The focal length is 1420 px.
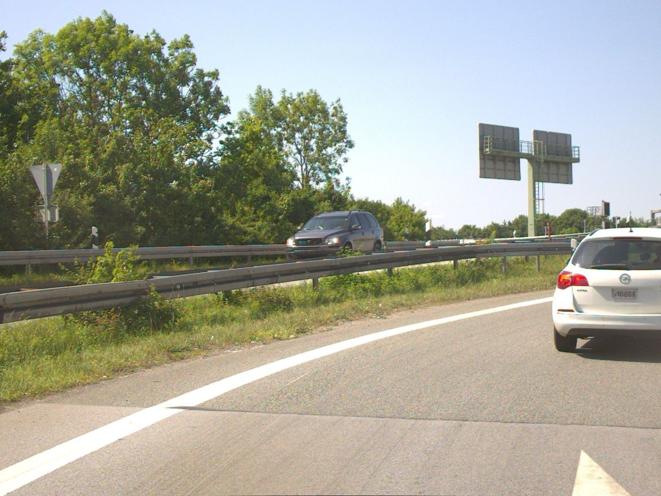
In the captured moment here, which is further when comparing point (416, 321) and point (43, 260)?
point (43, 260)

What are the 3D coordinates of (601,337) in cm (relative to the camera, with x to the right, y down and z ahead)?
(294, 97, 1534)

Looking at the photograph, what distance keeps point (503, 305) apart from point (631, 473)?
1608 centimetres

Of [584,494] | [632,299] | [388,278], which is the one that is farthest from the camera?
[388,278]

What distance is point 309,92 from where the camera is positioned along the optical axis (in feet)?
198

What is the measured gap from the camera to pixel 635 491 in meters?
8.26

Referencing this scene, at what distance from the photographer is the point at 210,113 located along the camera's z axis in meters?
52.4

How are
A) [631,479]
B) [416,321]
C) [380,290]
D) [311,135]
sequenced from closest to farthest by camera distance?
[631,479]
[416,321]
[380,290]
[311,135]

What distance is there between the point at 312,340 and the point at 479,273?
573 inches

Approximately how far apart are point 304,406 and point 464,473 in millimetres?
3154

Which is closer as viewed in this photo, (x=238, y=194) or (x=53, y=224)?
(x=53, y=224)

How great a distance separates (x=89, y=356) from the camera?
14118 millimetres

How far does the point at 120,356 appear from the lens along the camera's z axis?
567 inches

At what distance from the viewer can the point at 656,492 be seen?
8264 millimetres

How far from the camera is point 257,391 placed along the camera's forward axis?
12.6 m

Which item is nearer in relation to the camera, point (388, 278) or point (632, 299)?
point (632, 299)

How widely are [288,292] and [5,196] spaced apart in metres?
15.8

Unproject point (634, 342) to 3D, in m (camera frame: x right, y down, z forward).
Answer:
(3.40, 1.05, 15.82)

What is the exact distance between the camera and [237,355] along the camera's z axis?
15705 millimetres

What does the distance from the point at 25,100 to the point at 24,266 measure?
32.0 ft

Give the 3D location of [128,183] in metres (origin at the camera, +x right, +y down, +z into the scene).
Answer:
(-6.13, -1.93, 42.85)

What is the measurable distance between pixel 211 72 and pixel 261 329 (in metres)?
36.3

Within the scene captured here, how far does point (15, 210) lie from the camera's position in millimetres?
36203
